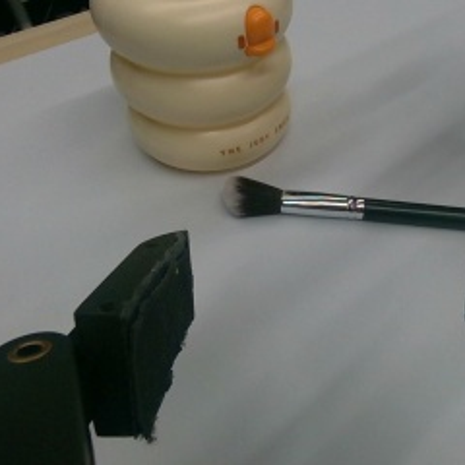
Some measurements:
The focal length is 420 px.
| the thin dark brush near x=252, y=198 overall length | 3 cm |
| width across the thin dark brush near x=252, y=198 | 2 cm |
